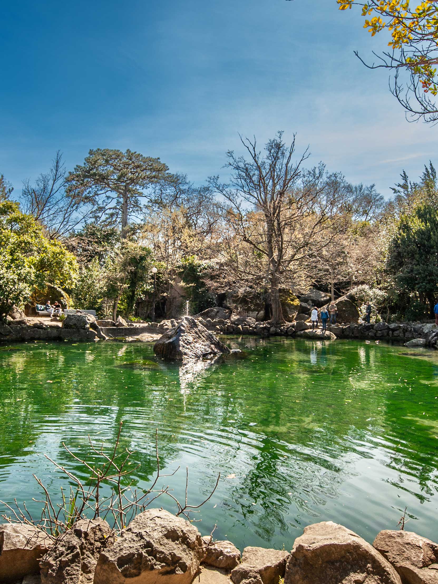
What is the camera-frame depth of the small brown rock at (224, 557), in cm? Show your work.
Edges: (203, 556), (241, 556)
Real size across the line of sight ~ 22.0 cm
Apparent size = 241 - 203 = 38 px
Focal length ~ 490 px
Distance from the camera = focal length * real size / apparent size = 490 * 22.0 / 38 = 283.7 cm
